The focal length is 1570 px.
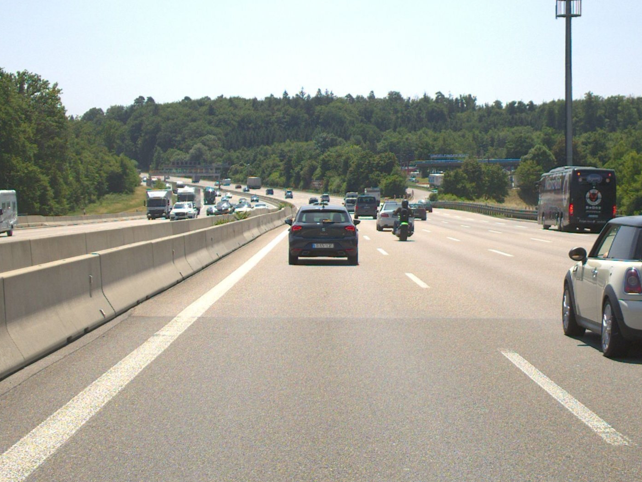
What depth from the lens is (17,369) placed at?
43.8 ft

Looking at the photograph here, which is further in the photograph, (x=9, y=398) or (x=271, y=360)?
(x=271, y=360)

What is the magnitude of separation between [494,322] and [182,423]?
9.83m

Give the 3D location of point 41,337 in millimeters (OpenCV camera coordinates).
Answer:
(-2658, 913, 14960)

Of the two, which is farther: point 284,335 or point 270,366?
point 284,335

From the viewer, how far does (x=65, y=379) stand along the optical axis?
13524 millimetres

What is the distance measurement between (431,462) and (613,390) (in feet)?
13.8

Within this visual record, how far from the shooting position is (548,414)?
11.4 meters

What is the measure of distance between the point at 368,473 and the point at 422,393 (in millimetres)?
3602

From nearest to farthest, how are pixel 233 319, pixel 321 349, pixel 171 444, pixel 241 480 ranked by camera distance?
pixel 241 480 → pixel 171 444 → pixel 321 349 → pixel 233 319

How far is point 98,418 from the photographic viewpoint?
11.2 meters

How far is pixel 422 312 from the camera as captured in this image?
21962mm

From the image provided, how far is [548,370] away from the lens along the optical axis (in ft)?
47.5

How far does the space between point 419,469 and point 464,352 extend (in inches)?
280

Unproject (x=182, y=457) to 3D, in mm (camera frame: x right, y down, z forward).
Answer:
(-836, 1303, 9521)

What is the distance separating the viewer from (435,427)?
1078 centimetres

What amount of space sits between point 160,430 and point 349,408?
1.77 meters

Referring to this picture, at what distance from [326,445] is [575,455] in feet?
5.16

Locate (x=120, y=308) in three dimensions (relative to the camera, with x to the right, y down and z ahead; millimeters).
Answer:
(-2532, 844, 19846)

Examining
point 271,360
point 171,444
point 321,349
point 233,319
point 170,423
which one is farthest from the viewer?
point 233,319

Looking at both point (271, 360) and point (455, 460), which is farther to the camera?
point (271, 360)

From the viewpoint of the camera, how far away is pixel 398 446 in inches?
393

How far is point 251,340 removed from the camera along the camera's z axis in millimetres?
17396
